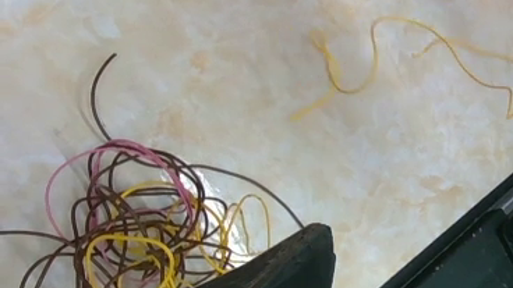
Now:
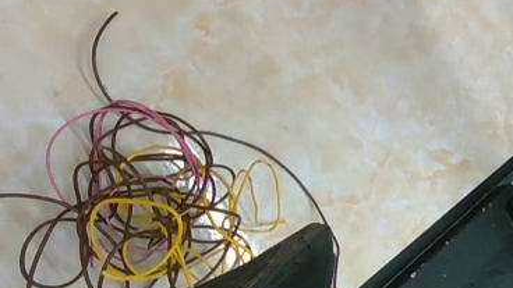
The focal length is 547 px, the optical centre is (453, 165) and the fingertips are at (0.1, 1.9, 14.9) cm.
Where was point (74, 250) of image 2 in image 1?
[71, 283]
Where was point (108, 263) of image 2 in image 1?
out of view
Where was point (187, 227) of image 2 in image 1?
[180, 259]
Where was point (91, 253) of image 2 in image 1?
[87, 286]
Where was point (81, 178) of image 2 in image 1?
[79, 214]
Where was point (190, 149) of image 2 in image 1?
[183, 184]
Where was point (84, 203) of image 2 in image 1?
[81, 238]
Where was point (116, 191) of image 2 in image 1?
[112, 225]
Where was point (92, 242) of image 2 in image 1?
[88, 276]
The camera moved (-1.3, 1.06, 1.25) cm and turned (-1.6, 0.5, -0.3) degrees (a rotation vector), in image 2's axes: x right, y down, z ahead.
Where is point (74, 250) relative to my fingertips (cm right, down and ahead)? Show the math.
In image 1: (71, 283)
Lens distortion: small
With the camera's turn undone = (71, 283) rotated by (1.6, -0.5, 0.3) degrees = (65, 266)
Disparity in y = 266 - 250 = 16 px
Pixels from centre = 266 - 165 = 101 px
Depth = (focal length * move down - pixels from centre * move ahead) / disparity = (547 * 1.06 - 101 * 1.25) / 16 = (579.82 - 126.25) / 16 = 453.57 / 16 = 28.3 cm
Right of the camera ≈ -19.9 cm
Down from the camera ≈ 4.5 cm
From the fingertips = (right, down, depth) - fingertips = (-19.9, 4.5, 28.3) - (0.1, 1.9, 14.9) = (-20.0, 2.6, 13.4) cm
Would the fingertips close on that exact spot? no
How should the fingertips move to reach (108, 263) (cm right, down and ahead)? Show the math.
In image 1: out of view, so can't triangulate
Estimated depth ≈ 25.9 cm
Right of the camera ≈ -16.6 cm
Down from the camera ≈ 4.7 cm
From the fingertips = (right, down, depth) - fingertips = (-16.6, 4.7, 25.9) - (0.1, 1.9, 14.9) = (-16.7, 2.8, 11.0) cm
Would the fingertips close on that exact spot? no
